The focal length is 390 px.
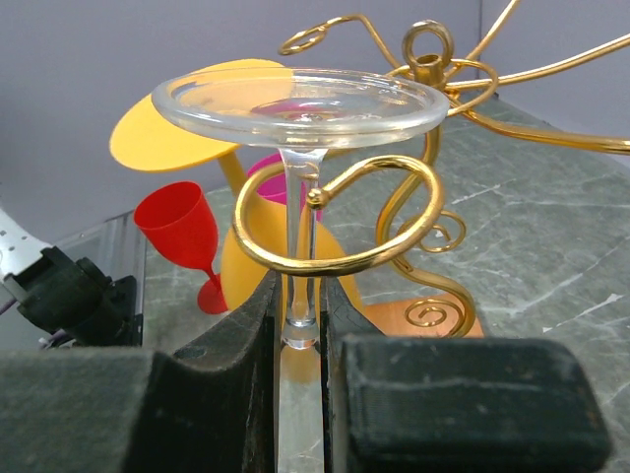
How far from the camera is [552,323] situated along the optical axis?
40.9cm

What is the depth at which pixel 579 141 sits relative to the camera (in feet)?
0.343

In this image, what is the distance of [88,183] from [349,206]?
0.477 meters

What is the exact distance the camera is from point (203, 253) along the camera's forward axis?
1.520 feet

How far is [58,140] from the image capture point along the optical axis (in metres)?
0.638

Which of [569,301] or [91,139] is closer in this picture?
[569,301]

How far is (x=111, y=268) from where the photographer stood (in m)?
0.645

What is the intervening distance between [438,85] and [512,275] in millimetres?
365

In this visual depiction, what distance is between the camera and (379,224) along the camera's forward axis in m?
0.226

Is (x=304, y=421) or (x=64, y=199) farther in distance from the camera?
(x=64, y=199)

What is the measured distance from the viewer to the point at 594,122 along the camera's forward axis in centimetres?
58.2

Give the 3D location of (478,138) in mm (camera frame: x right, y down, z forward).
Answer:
(272, -166, 671)

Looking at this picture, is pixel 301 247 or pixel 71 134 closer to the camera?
pixel 301 247

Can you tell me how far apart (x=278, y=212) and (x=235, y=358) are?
137mm

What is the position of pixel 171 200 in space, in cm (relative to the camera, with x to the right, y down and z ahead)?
(-18.5, -4.1, 47.4)

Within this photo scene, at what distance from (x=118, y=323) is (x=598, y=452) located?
1.912ft

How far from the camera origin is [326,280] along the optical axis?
13.2cm
